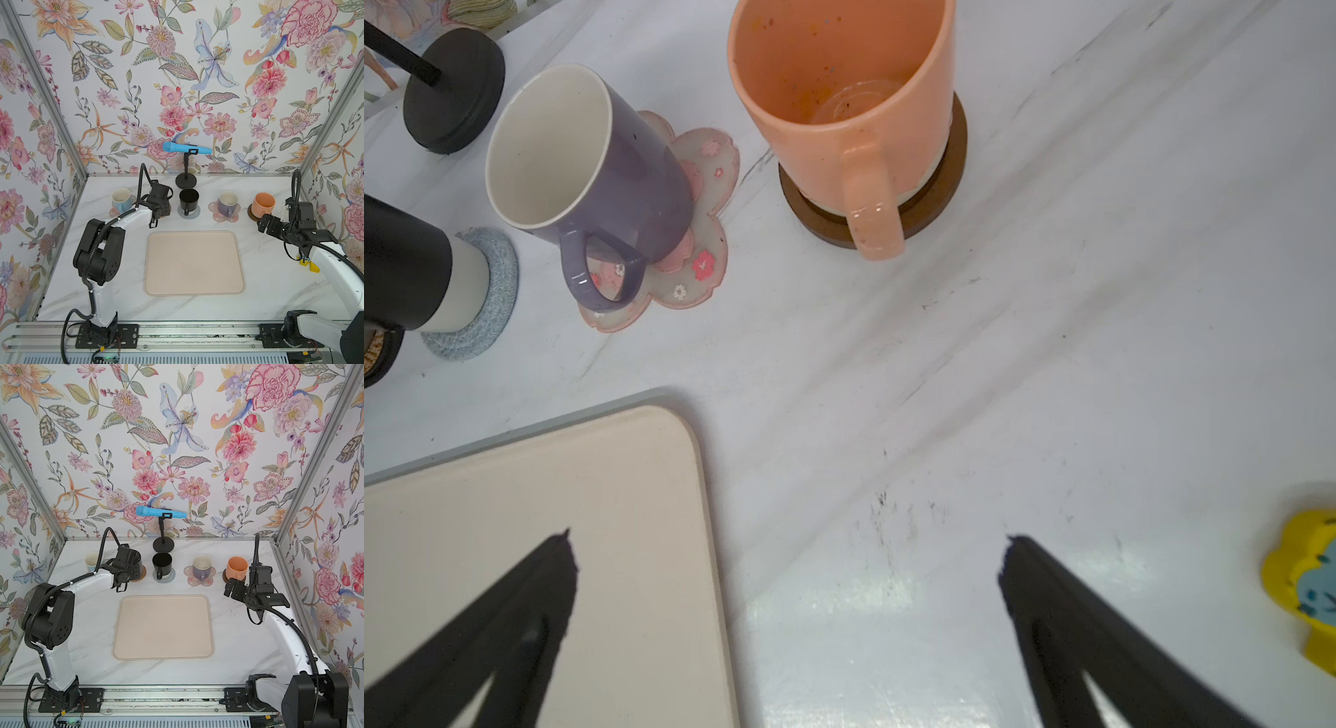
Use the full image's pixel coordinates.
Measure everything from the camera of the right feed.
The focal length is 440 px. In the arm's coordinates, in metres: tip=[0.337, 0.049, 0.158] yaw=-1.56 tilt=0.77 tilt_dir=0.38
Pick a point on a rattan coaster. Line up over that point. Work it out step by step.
Rattan coaster: pixel (368, 363)
Going straight down, the gripper lands at: (875, 485)
Gap right in the image ~ -0.343 m
Gap up in the image ~ 0.072 m
Image right, in the arm's axes = (cos(yaw), sin(yaw)) = (cos(-1.56), sin(-1.56)) = (0.011, -1.000)
Image up, in the arm's axes = (-sin(yaw), cos(yaw)) = (1.000, 0.011)
Move = gap right * image right + gap up * image up = -0.343 * (0.011, -1.000) + 0.072 * (1.000, 0.011) = (0.068, 0.344) m
Goal = tip + move = (0.337, 0.049) + (0.068, 0.344) = (0.405, 0.393) m
Length of the move = sqrt(0.068**2 + 0.344**2) = 0.351 m
Already lined up (within 0.02 m)? 0.351 >= 0.02, so no
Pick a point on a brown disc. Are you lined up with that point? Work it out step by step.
Brown disc: pixel (941, 196)
Going straight down, the gripper lands at: (875, 485)
Gap right in the image ~ 0.045 m
Gap up in the image ~ 0.141 m
Image right, in the arm's axes = (cos(yaw), sin(yaw)) = (cos(-1.56), sin(-1.56)) = (0.011, -1.000)
Image up, in the arm's axes = (-sin(yaw), cos(yaw)) = (1.000, 0.011)
Move = gap right * image right + gap up * image up = 0.045 * (0.011, -1.000) + 0.141 * (1.000, 0.011) = (0.141, -0.043) m
Goal = tip + move = (0.337, 0.049) + (0.141, -0.043) = (0.478, 0.006) m
Length of the move = sqrt(0.141**2 + (-0.043)**2) = 0.147 m
Lined up (within 0.02 m)? 0.147 >= 0.02, so no
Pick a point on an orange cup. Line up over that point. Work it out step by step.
Orange cup: pixel (842, 80)
Going straight down, the gripper lands at: (875, 485)
Gap right in the image ~ -0.002 m
Gap up in the image ~ 0.206 m
Image right, in the arm's axes = (cos(yaw), sin(yaw)) = (cos(-1.56), sin(-1.56)) = (0.011, -1.000)
Image up, in the arm's axes = (-sin(yaw), cos(yaw)) = (1.000, 0.011)
Move = gap right * image right + gap up * image up = -0.002 * (0.011, -1.000) + 0.206 * (1.000, 0.011) = (0.206, 0.004) m
Goal = tip + move = (0.337, 0.049) + (0.206, 0.004) = (0.543, 0.053) m
Length of the move = sqrt(0.206**2 + 0.004**2) = 0.206 m
Already lined up (within 0.02 m)? 0.206 >= 0.02, so no
